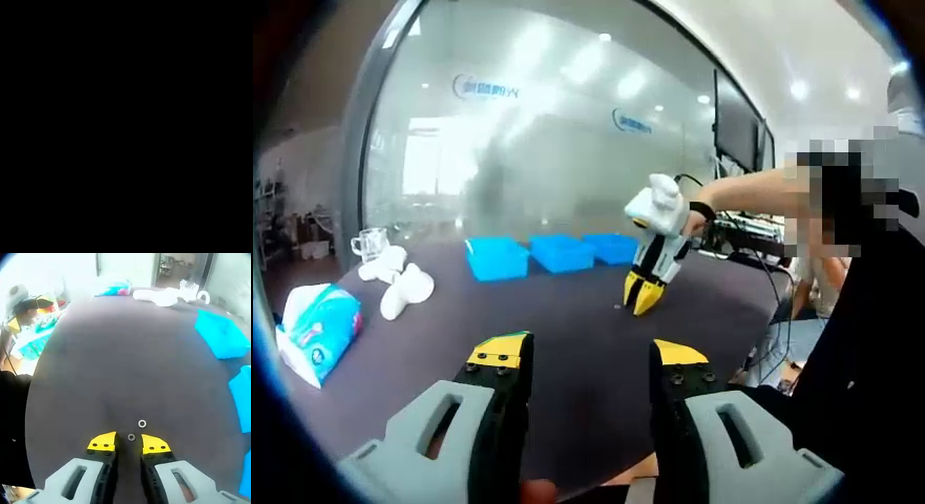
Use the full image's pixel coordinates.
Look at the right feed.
What's the depth of the spot at pixel (690,332) in this frame?
29.6 centimeters
Between the spot at pixel (647,363) and the spot at pixel (767,186), how much farther out is the latter?
4.3 centimeters
Distance from the spot at pixel (436,116) to the spot at pixel (553,58)?
47.7 centimeters
